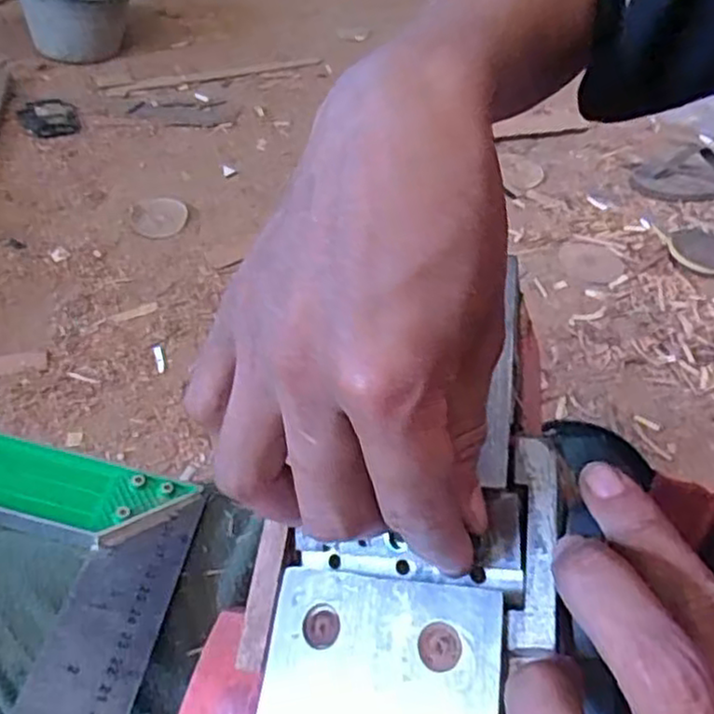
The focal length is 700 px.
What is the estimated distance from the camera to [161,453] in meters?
0.76

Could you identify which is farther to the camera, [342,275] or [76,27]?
[76,27]

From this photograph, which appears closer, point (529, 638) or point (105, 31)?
point (529, 638)

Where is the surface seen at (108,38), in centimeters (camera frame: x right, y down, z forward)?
(-50.5, -64.8, 132.1)

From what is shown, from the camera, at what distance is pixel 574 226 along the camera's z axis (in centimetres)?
114.0

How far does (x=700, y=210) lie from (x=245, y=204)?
2.580 feet

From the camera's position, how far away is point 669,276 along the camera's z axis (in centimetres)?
108.4

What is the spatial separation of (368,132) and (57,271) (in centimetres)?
84.1

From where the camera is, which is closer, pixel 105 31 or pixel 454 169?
pixel 454 169

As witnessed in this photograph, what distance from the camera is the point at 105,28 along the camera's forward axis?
1.29 meters

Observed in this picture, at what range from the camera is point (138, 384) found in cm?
81.1

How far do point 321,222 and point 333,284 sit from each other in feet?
0.07

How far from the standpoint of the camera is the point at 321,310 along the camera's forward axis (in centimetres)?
17.7

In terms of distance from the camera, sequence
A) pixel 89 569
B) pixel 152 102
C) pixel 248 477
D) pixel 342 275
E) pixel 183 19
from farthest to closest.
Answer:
pixel 183 19 > pixel 152 102 > pixel 89 569 > pixel 248 477 > pixel 342 275

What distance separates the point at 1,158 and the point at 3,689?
3.380ft

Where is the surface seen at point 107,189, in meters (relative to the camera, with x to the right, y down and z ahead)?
(-0.396, -0.266, 1.055)

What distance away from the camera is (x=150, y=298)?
915 millimetres

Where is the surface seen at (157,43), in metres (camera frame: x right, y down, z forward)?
(-0.445, -0.700, 1.457)

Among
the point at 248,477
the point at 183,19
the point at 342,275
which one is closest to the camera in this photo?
the point at 342,275

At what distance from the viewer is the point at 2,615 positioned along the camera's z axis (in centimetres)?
28.0

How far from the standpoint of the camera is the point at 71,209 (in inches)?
39.88

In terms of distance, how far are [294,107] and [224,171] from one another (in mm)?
270

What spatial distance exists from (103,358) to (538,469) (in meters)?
0.70
